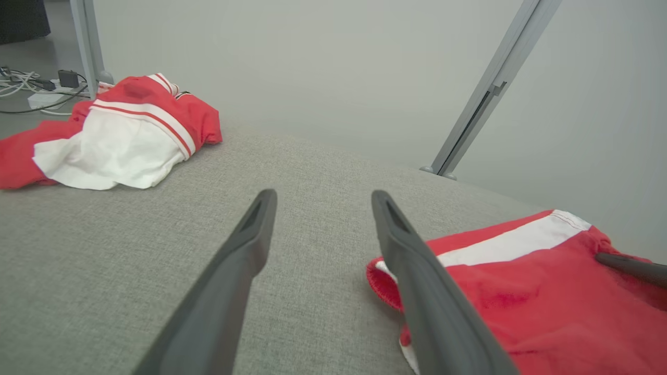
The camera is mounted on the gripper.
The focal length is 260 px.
Q: I need to know: is pixel (467, 214) over 70 centimetres from the camera? True or false?
A: false
Q: I need to know: is pixel (147, 229) over 30 centimetres from the camera? True or false?
A: false
Q: I need to know: is pixel (578, 23) over 30 centimetres from the camera? True or false?
A: true
Q: I need to know: is pixel (90, 199) over 30 centimetres from the camera? True or false?
A: false
Q: I need to know: is pixel (217, 283) over 8.5 centimetres from the camera? True or false?
A: false
Q: I need to know: is pixel (229, 333) over 10 centimetres from the camera? True or false?
A: false
Q: Guess how far pixel (310, 266) is from the lens.
A: Maybe 20.5 centimetres.
